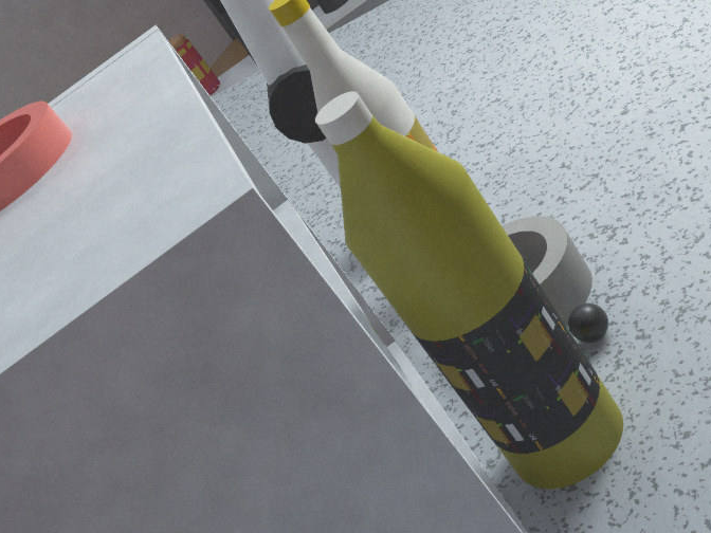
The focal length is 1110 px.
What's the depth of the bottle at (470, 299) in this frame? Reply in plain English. About 681 mm.
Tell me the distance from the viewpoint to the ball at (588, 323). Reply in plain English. About 844 mm.
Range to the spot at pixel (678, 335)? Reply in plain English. Somewhere near 816 mm.
